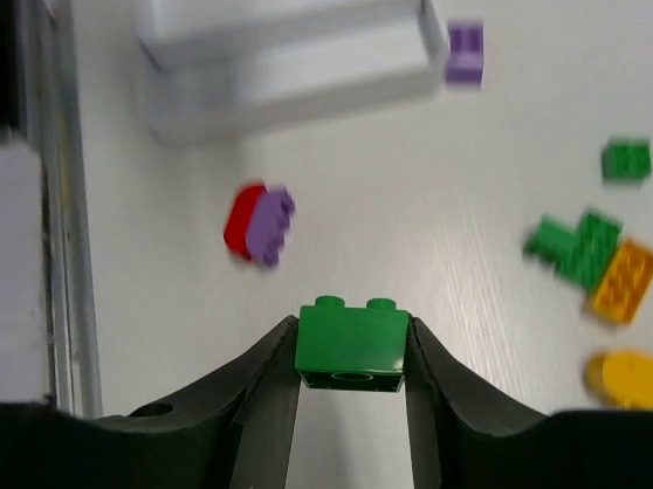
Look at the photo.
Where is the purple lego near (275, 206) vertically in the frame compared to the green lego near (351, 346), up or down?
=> Up.
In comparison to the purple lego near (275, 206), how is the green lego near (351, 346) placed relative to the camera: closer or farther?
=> Closer.
